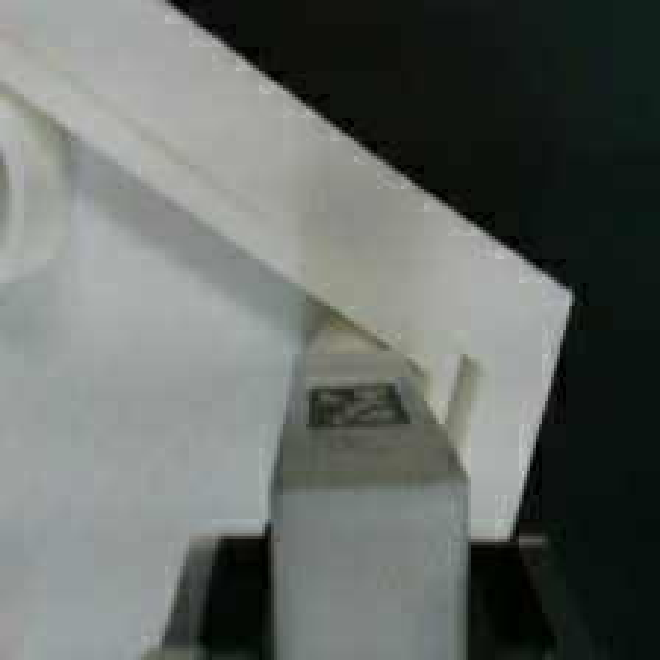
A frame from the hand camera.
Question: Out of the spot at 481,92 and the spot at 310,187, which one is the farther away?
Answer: Ranking the spot at 481,92 and the spot at 310,187 by depth, the farther comes out as the spot at 481,92.

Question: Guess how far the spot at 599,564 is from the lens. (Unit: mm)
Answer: From where the picture was taken, the spot at 599,564 is about 173 mm away.

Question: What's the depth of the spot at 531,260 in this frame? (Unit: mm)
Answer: The scene depth at the spot at 531,260 is 160 mm.

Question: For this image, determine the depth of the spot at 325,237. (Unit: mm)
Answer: Seen from the camera, the spot at 325,237 lies at a depth of 131 mm.

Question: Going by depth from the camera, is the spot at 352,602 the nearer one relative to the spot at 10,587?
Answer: Yes

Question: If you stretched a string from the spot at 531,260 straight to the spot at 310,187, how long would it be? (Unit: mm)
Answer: Measured point to point, the spot at 531,260 and the spot at 310,187 are 81 mm apart.

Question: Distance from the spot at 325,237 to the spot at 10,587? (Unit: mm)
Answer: Measured point to point, the spot at 10,587 and the spot at 325,237 are 141 mm apart.

